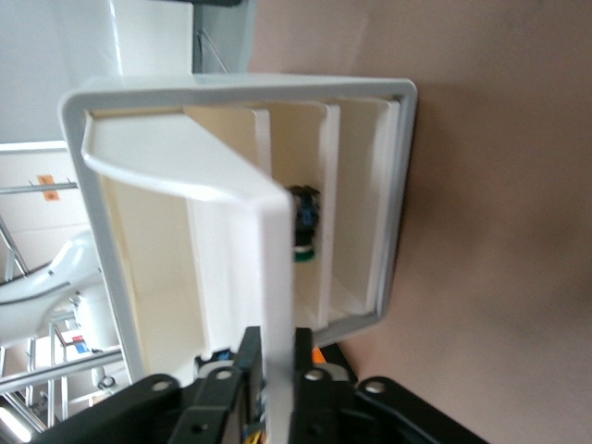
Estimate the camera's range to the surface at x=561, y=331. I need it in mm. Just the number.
259
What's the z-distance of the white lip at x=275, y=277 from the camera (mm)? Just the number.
126
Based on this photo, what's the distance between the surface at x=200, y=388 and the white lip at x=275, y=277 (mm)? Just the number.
42
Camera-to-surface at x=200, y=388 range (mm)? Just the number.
113
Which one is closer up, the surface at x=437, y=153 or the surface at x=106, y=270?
surface at x=106, y=270
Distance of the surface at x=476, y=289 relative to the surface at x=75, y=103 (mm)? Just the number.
340
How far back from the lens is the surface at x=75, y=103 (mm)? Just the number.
220
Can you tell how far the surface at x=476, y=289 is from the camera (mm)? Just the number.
319
